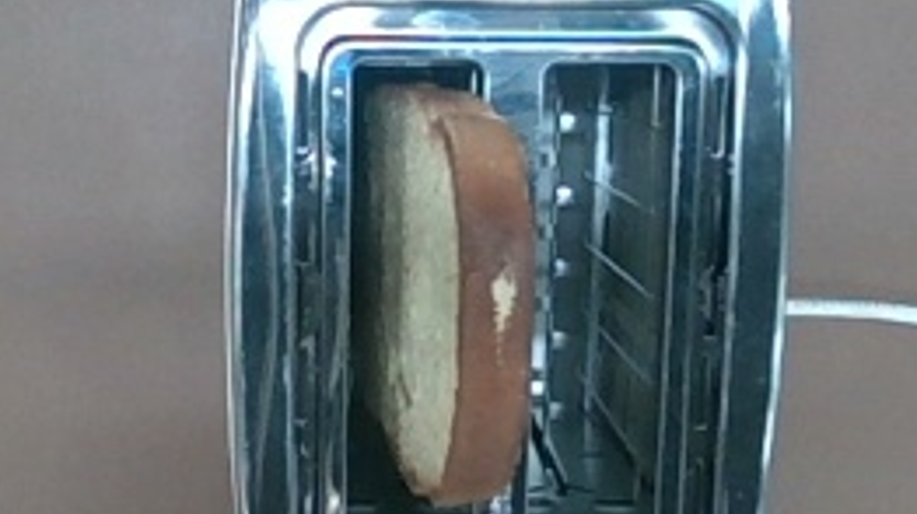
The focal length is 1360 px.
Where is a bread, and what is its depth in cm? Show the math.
Position in the image: (449, 267)
Opposite edges: (439, 501), (451, 92)
Size in pixels = √((451 - 439)² + (501 - 92)²) = 409 px
Real size ≈ 10.4 cm
Distance from the camera = focal length × real size / size in pixels = 1360 × 10.4 / 409 = 34.6 cm
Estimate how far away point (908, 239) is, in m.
0.551
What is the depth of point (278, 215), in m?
0.374
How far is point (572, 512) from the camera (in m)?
0.408
